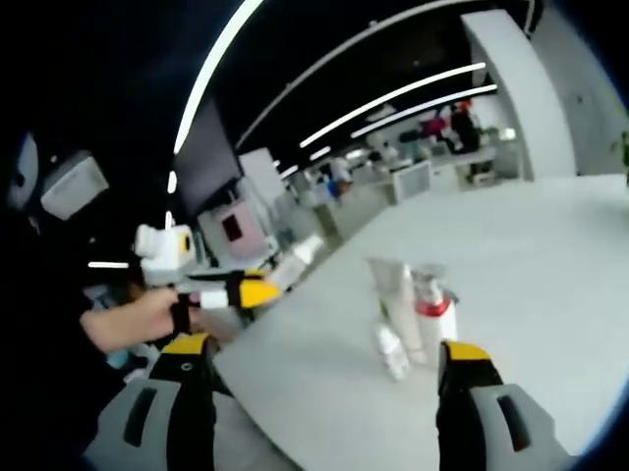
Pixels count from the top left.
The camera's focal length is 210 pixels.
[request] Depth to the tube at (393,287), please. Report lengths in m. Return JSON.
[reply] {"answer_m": 0.24}
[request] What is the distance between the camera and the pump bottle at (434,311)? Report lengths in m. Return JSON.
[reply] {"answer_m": 0.20}
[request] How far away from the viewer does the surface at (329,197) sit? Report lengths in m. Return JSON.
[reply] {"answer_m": 3.14}
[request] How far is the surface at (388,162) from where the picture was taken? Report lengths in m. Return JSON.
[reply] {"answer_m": 5.13}
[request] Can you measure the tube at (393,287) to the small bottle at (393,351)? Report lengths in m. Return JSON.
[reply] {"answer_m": 0.08}
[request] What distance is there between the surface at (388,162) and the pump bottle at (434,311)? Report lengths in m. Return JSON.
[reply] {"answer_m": 5.66}
